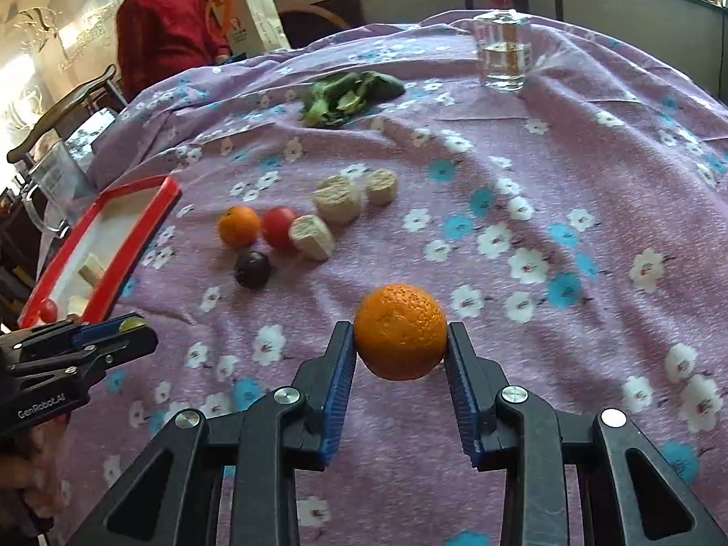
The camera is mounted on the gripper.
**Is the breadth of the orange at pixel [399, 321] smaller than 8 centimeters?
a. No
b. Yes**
b. Yes

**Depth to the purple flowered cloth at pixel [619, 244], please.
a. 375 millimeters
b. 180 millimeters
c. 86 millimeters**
b. 180 millimeters

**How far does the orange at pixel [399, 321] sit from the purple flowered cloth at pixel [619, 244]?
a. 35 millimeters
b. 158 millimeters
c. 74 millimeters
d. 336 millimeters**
b. 158 millimeters

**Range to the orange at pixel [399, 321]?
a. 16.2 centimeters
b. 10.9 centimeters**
b. 10.9 centimeters

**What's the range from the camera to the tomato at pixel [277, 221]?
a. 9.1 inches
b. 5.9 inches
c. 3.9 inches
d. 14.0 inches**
a. 9.1 inches

